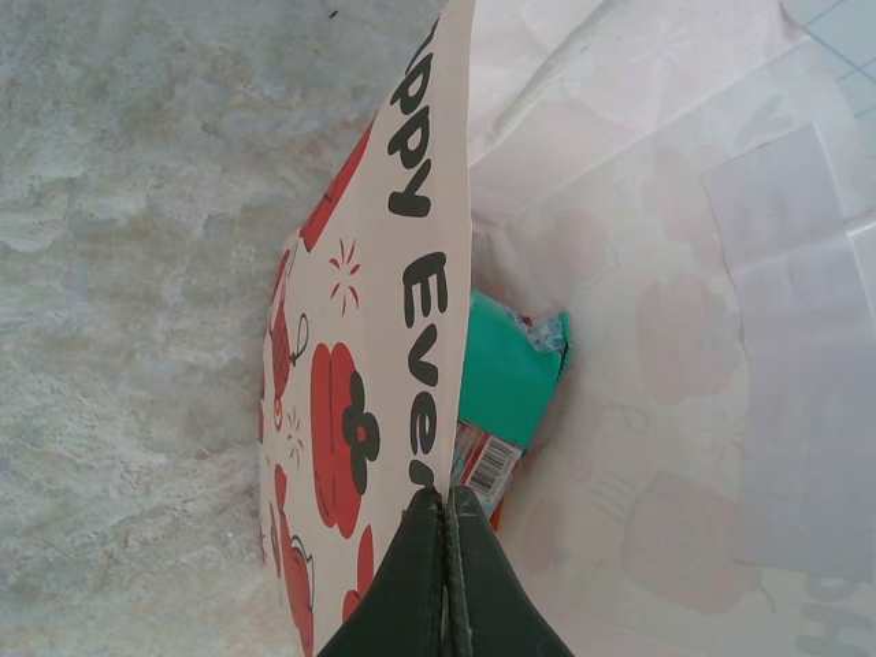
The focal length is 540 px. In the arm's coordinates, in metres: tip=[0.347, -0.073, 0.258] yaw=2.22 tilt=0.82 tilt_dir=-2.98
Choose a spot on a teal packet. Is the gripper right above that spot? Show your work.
Teal packet: at (509, 374)
Going straight down, the gripper lands at: (376, 500)
Error right in the image ~ 0.105 m
Error up in the image ~ 0.048 m
Image right, in the arm's axes = (cos(yaw), sin(yaw)) = (cos(2.22), sin(2.22)) = (-0.605, 0.797)
Image up, in the arm's axes = (-sin(yaw), cos(yaw)) = (-0.797, -0.605)
Move = error right * image right + error up * image up = 0.105 * (-0.605, 0.797) + 0.048 * (-0.797, -0.605) = (-0.102, 0.055) m
Goal = tip + move = (0.347, -0.073) + (-0.102, 0.055) = (0.245, -0.018) m
Distance to move = sqrt((-0.102)**2 + 0.055**2) = 0.116 m
Lined up (within 0.02 m)? 0.116 >= 0.02, so no
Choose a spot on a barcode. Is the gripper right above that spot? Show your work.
Barcode: at (482, 467)
Going straight down, the gripper lands at: (376, 500)
Error right in the image ~ 0.100 m
Error up in the image ~ 0.002 m
Image right, in the arm's axes = (cos(yaw), sin(yaw)) = (cos(2.22), sin(2.22)) = (-0.605, 0.797)
Image up, in the arm's axes = (-sin(yaw), cos(yaw)) = (-0.797, -0.605)
Move = error right * image right + error up * image up = 0.100 * (-0.605, 0.797) + 0.002 * (-0.797, -0.605) = (-0.062, 0.078) m
Goal = tip + move = (0.347, -0.073) + (-0.062, 0.078) = (0.285, 0.005) m
Distance to move = sqrt((-0.062)**2 + 0.078**2) = 0.100 m
Lined up (within 0.02 m)? 0.100 >= 0.02, so no
